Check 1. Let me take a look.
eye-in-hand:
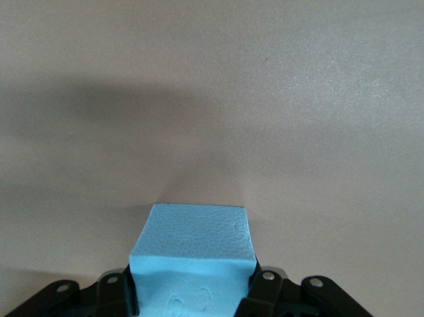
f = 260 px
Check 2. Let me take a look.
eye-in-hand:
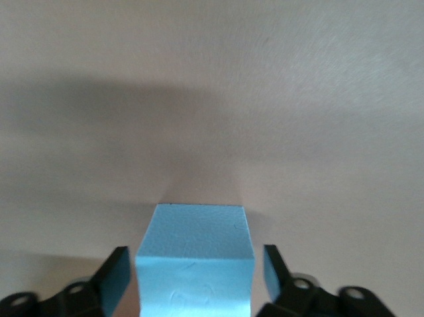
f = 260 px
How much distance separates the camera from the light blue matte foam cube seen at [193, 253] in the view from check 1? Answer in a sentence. Relative to the camera, the light blue matte foam cube seen at [193, 253] in the view from check 1 sits at a depth of 125mm.
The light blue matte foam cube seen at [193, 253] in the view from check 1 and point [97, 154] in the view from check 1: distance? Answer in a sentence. The 3D distance between the light blue matte foam cube seen at [193, 253] in the view from check 1 and point [97, 154] in the view from check 1 comes to 87mm.
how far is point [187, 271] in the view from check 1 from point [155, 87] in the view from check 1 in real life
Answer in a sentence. Point [187, 271] in the view from check 1 lies at a distance from point [155, 87] in the view from check 1 of about 103mm.
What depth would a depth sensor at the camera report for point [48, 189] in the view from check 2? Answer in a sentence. The z-distance from the camera to point [48, 189] in the view from check 2 is 176mm.
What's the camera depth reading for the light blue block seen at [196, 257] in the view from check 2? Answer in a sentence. The camera depth at the light blue block seen at [196, 257] in the view from check 2 is 123mm.
